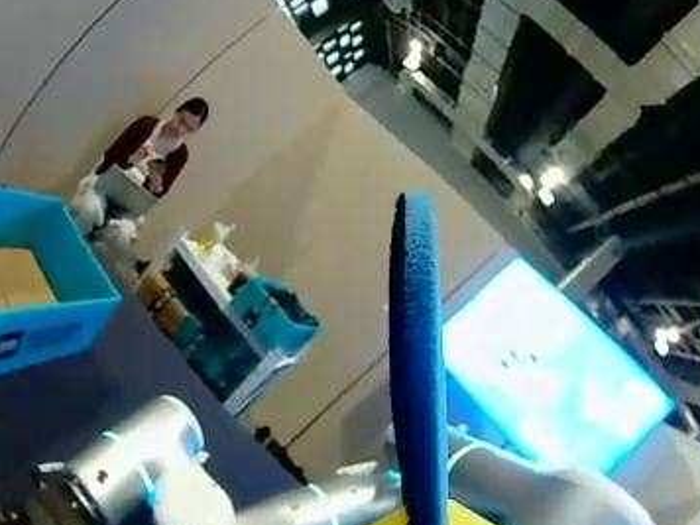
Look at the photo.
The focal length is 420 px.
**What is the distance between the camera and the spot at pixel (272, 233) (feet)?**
8.4

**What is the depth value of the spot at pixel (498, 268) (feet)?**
7.1

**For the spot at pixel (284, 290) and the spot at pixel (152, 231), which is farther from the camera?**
spot at pixel (152, 231)

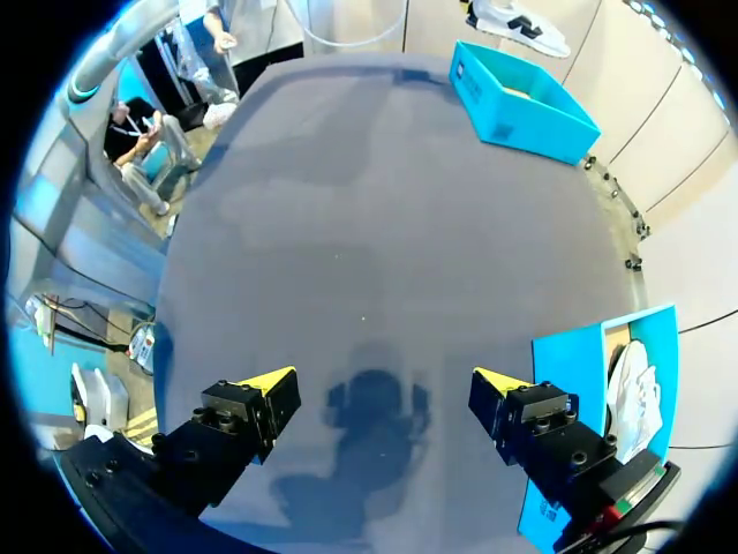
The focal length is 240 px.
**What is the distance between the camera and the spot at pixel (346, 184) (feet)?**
1.2

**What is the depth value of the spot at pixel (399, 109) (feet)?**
1.5

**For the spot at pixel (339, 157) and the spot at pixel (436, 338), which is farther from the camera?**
spot at pixel (339, 157)

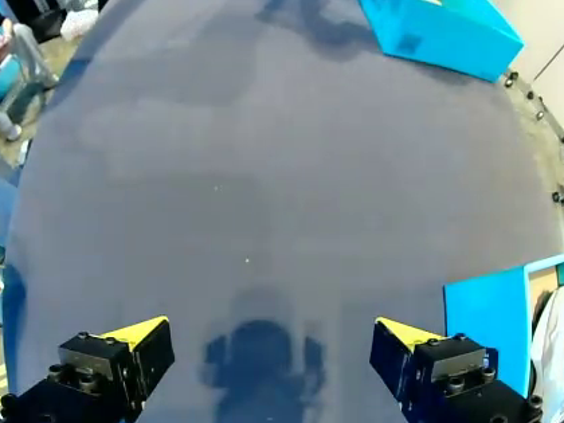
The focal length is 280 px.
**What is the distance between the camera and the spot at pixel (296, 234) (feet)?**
1.1

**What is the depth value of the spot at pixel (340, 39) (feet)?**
1.5

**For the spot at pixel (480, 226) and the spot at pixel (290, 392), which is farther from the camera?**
spot at pixel (480, 226)

